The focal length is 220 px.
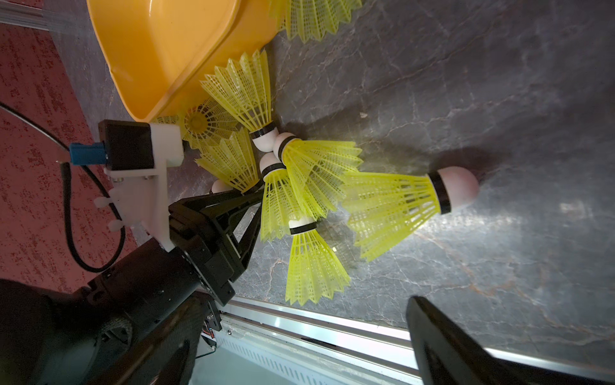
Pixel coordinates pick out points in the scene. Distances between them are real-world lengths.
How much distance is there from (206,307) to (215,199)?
305mm

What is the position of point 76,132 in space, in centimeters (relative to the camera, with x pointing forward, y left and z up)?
(61.5, 64.9, 14.8)

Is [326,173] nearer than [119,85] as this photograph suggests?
Yes

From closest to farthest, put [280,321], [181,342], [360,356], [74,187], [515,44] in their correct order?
1. [181,342]
2. [515,44]
3. [360,356]
4. [280,321]
5. [74,187]

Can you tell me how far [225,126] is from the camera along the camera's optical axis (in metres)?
0.266

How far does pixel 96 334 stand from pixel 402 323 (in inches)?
9.18

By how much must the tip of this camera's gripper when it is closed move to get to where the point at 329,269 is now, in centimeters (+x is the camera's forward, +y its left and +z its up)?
(10.0, -2.3, -1.7)

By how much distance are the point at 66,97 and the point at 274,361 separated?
2.768ft

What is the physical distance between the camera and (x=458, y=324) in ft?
0.574

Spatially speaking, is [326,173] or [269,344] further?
[269,344]

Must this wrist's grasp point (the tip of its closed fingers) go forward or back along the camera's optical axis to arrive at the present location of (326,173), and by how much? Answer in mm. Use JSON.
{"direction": "forward", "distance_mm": 88}

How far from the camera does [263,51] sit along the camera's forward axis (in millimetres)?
194

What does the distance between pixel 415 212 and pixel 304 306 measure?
0.200 metres

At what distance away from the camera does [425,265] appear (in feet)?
0.578

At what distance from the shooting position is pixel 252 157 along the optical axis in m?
0.246

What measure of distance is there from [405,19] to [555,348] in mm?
228

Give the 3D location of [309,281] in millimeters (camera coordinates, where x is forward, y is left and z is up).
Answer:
(188, -6, -76)

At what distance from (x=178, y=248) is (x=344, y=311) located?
181mm

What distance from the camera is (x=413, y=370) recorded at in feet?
0.688

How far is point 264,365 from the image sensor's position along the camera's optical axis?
376mm

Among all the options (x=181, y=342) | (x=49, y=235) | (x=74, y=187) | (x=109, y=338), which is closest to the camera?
(x=181, y=342)

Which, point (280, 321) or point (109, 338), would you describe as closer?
point (109, 338)

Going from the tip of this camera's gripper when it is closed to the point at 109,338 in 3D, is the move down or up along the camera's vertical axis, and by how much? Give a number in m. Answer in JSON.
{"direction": "down", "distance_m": 0.040}

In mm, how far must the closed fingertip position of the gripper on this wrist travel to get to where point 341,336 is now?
198

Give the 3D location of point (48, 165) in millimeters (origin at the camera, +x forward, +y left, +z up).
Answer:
(566, 669, 55)

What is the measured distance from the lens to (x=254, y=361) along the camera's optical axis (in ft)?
1.284

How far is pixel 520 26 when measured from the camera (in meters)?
0.114
